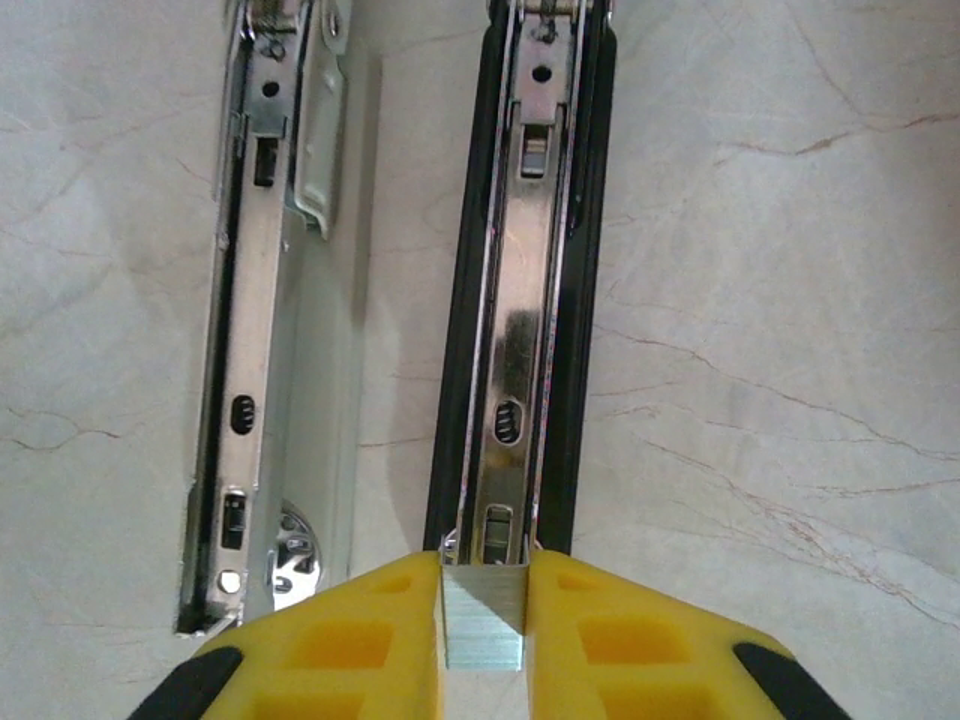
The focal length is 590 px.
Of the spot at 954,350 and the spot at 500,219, the spot at 500,219 is higher.
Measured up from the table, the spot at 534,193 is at 2.8cm.
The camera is 14.8cm above the table.
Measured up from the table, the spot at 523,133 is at 2.9cm.
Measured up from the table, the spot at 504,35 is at 2.9cm.
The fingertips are 5.7cm off the table.
